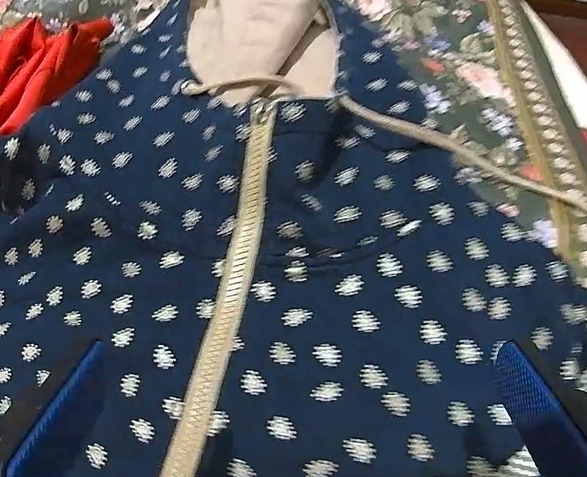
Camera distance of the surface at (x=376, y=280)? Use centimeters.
22.7 cm.
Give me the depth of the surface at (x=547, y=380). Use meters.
0.086 m.
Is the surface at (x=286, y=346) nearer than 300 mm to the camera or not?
Yes.
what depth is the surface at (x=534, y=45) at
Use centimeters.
39.9 cm.
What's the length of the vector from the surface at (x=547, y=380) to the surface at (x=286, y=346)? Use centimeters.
14.1 cm.
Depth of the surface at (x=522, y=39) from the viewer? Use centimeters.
40.3 cm.
